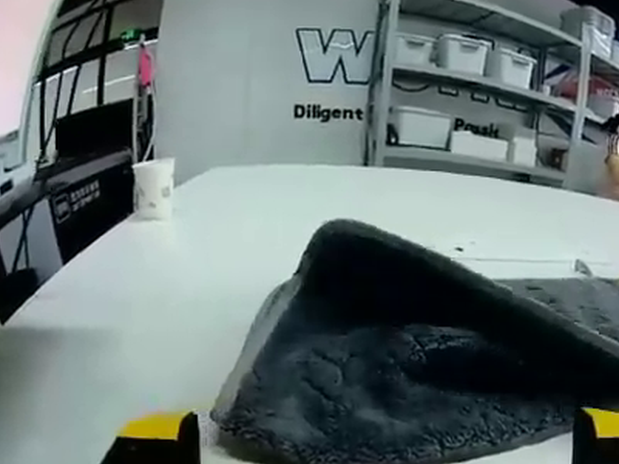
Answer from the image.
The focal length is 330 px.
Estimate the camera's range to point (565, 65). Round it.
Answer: 7 ft
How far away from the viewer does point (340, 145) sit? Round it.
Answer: 8 ft
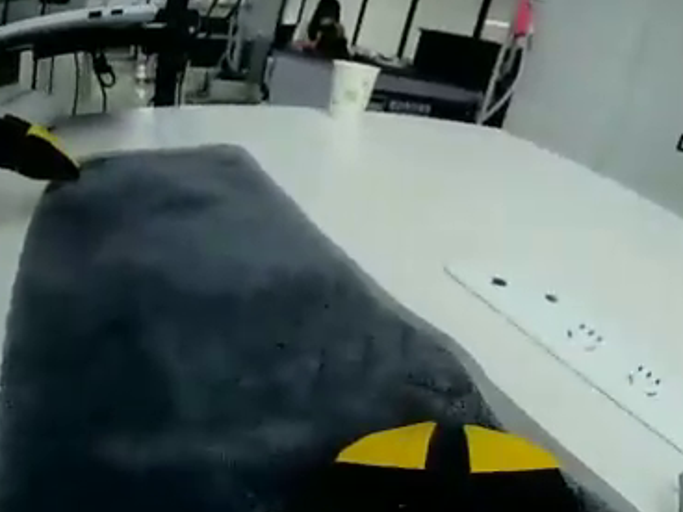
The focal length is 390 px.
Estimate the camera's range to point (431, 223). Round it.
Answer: 1 ft
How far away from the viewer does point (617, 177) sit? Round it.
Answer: 6 ft
